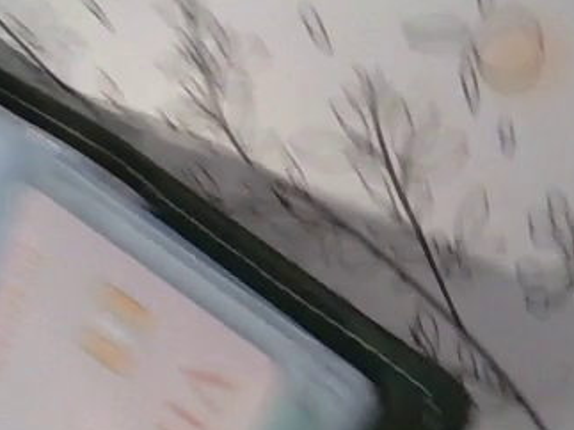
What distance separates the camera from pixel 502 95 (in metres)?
0.11

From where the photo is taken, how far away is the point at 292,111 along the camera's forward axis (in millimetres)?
120

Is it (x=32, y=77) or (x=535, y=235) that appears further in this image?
(x=32, y=77)

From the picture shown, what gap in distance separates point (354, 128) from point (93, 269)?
4.4 centimetres

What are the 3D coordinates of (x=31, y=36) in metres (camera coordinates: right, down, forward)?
(-0.044, -0.030, 0.132)

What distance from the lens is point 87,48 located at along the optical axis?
0.422 ft

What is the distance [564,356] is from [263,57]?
6.3cm

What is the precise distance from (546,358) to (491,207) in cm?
2.3

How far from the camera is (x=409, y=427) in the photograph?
114 millimetres

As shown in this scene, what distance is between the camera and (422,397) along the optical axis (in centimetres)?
11.5

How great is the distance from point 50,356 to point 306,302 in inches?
1.58

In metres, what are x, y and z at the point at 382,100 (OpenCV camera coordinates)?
(0.014, -0.016, 0.116)

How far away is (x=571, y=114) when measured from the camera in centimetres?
10.9

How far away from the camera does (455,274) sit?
114 millimetres

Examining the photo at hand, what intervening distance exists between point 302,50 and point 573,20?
0.04 meters

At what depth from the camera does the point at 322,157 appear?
0.390ft

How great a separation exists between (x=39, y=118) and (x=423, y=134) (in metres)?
0.06

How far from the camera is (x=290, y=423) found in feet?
0.34

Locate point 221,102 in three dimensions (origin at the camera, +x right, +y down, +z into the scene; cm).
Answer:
(-1.1, -1.7, 12.3)
